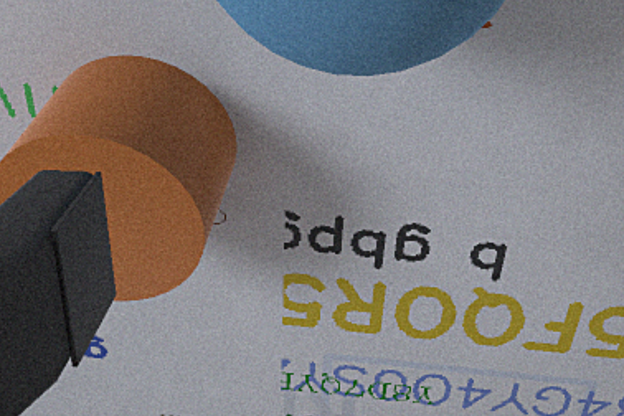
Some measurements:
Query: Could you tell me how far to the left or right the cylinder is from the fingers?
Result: left by 6.5 cm
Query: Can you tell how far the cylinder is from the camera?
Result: 17.8 cm
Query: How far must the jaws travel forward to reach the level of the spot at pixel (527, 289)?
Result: 11.5 cm
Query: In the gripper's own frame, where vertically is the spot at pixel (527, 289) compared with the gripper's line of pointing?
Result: down by 8.8 cm
